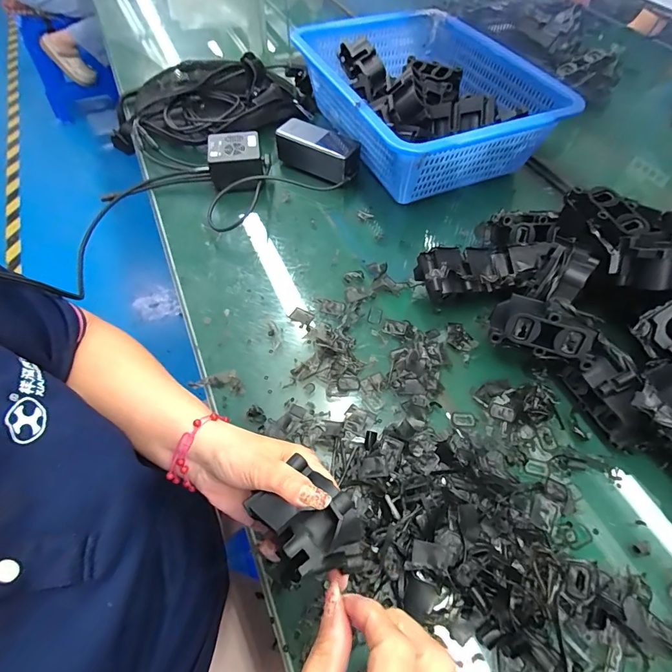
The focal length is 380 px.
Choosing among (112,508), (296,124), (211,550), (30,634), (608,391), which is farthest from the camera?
(296,124)

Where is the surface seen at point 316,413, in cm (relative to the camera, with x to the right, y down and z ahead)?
(-2.0, 8.0, 39.7)

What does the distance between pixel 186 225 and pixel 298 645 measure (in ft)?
1.69

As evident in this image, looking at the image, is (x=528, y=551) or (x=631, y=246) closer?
(x=528, y=551)

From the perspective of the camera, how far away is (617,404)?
1.200 ft

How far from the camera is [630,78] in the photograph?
86.1 cm

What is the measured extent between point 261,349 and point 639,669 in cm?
42.1

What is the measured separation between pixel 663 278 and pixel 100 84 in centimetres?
283.3

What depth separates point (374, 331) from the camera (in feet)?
1.50

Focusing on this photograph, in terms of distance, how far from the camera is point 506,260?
474 millimetres

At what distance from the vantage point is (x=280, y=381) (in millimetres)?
417

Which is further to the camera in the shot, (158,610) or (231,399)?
(231,399)

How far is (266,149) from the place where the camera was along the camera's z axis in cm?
61.7

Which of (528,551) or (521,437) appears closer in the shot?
(528,551)

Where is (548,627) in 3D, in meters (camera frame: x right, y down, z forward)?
(0.158, 0.218, 0.287)

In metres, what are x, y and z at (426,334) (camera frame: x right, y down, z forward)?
(0.107, -0.002, 0.455)

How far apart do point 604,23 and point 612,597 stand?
52.75 inches

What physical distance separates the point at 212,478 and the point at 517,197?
1.984 ft

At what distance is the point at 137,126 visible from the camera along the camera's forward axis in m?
0.66

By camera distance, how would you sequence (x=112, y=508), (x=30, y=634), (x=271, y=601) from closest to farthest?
(x=30, y=634), (x=112, y=508), (x=271, y=601)

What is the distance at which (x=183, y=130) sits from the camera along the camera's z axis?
2.217 ft

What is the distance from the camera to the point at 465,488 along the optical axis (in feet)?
1.13

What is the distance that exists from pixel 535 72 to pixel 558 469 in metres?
0.59
